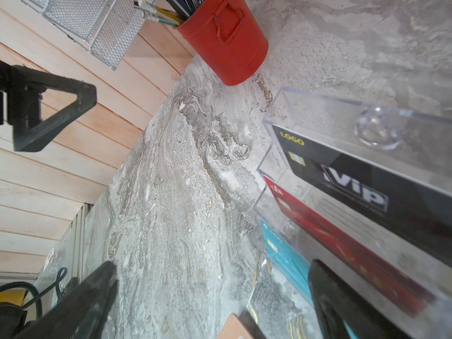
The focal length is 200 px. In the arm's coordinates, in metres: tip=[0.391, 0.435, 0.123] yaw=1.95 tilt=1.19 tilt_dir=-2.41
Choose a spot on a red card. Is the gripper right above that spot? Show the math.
Red card: pixel (410, 296)
Spot straight below the gripper: (294, 285)
Gap right in the image ≈ 0.067 m
Gap up in the image ≈ -0.006 m
Image right, in the arm's axes = (cos(yaw), sin(yaw)) = (cos(1.95), sin(1.95)) = (-0.370, 0.929)
Image up, in the arm's axes = (-sin(yaw), cos(yaw)) = (-0.929, -0.370)
Move = gap right · image right + gap up · image up = 0.067 · (-0.370, 0.929) + (-0.006) · (-0.929, -0.370) = (-0.019, 0.064) m
Target = tip + move = (0.391, 0.435) + (-0.019, 0.064) = (0.372, 0.499) m
Distance to move = √((-0.019)² + 0.064²) = 0.067 m
Lined up (within 0.02 m)? 0.067 ≥ 0.02, so no
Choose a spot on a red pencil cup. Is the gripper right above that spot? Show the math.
Red pencil cup: pixel (221, 30)
Spot straight below the gripper: (294, 285)
Gap right in the image ≈ -0.004 m
Gap up in the image ≈ 0.263 m
Image right, in the arm's axes = (cos(yaw), sin(yaw)) = (cos(1.95), sin(1.95)) = (-0.370, 0.929)
Image up, in the arm's axes = (-sin(yaw), cos(yaw)) = (-0.929, -0.370)
Move = gap right · image right + gap up · image up = -0.004 · (-0.370, 0.929) + 0.263 · (-0.929, -0.370) = (-0.243, -0.101) m
Target = tip + move = (0.391, 0.435) + (-0.243, -0.101) = (0.148, 0.334) m
Distance to move = √((-0.243)² + (-0.101)²) = 0.263 m
Lined up (within 0.02 m)? 0.263 ≥ 0.02, so no
